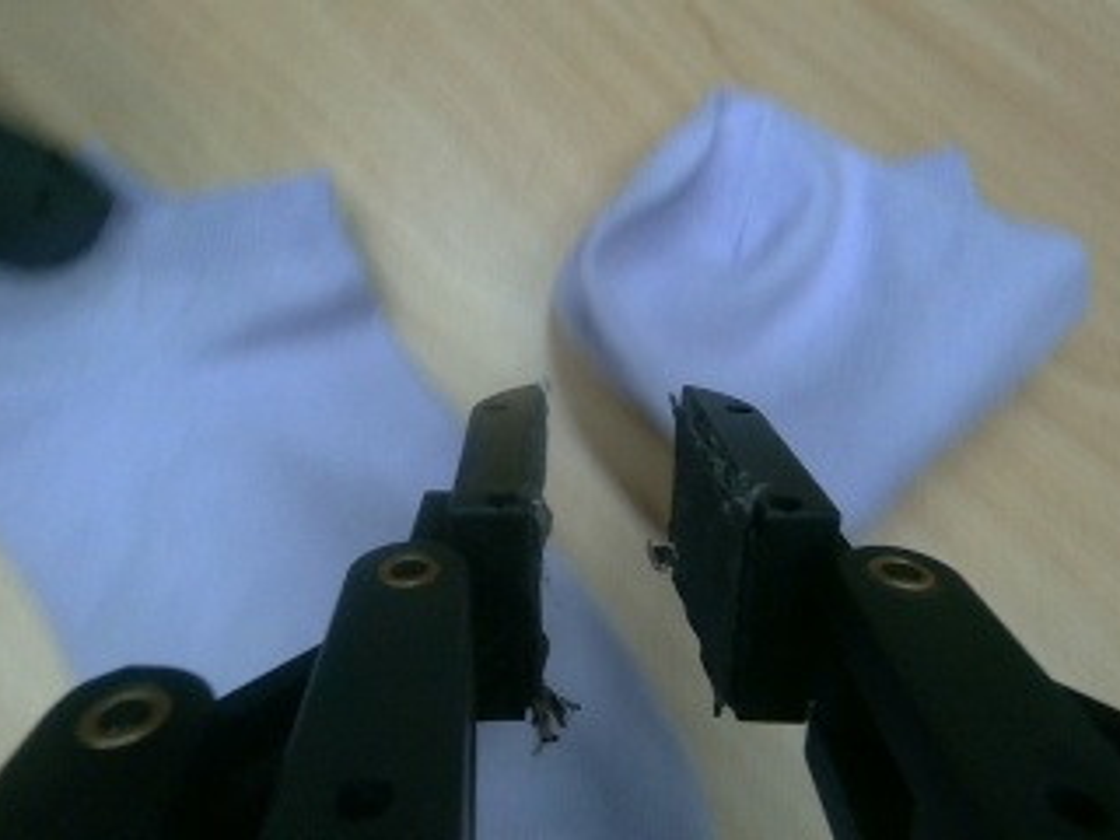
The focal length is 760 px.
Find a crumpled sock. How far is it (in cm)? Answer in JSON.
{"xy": [824, 299], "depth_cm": 16.3}
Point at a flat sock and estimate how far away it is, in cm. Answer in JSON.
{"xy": [176, 404], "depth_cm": 14.8}
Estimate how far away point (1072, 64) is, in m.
0.204
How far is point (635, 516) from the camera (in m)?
0.149
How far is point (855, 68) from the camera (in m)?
0.197
